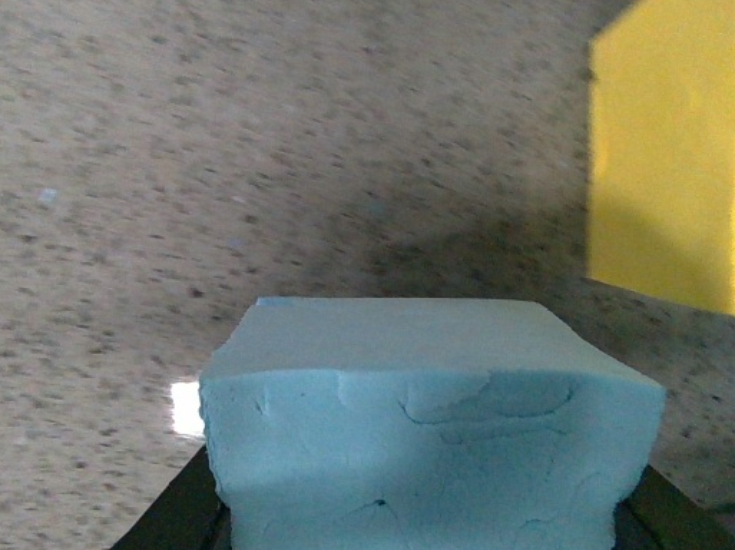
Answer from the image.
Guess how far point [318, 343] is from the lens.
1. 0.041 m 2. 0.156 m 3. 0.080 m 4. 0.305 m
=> 3
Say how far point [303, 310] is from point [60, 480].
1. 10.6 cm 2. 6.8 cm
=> 1
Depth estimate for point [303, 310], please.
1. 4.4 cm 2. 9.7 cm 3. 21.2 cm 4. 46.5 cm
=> 2
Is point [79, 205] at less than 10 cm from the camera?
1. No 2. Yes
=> 1
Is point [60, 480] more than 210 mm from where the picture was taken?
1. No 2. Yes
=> 1
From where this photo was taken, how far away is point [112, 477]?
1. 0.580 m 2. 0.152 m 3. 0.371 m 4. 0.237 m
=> 2
